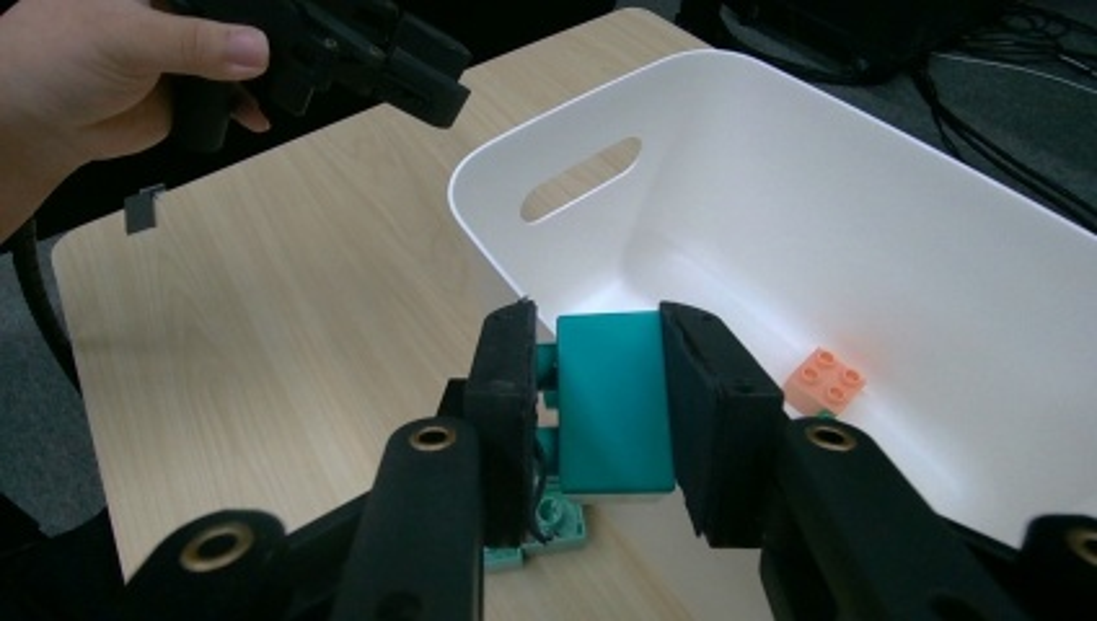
the teal block at column 611, row 376 width, estimated: 2 centimetres.
the teal block at column 611, row 376 distance from viewpoint: 10 centimetres.
depth reading for the white bin: 32 centimetres.
the teal block at column 611, row 376 longest dimension: 3 centimetres.
